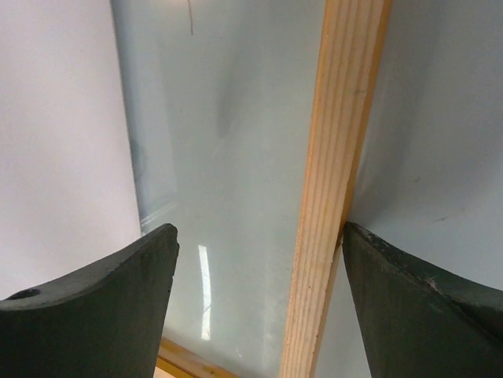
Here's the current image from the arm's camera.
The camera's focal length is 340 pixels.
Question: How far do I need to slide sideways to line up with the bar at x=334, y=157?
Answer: right by 2.8 centimetres

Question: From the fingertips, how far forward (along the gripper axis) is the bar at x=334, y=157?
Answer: 0.9 centimetres

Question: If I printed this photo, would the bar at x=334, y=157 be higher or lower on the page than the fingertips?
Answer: higher

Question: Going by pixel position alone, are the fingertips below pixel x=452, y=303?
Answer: no

